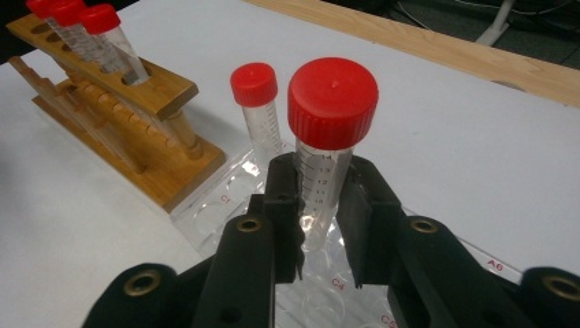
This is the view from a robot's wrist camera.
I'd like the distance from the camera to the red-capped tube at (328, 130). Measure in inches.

2.2 inches

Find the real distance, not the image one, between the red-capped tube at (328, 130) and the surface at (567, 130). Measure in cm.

30.8 centimeters

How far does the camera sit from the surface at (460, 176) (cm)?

23.8 centimeters

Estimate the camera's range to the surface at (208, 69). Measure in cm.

36.3 centimeters

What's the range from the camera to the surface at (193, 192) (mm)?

249 millimeters

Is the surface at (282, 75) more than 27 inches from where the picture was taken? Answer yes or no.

no

